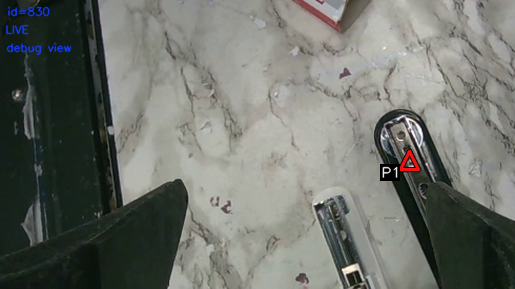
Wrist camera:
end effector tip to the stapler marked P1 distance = 127 millimetres
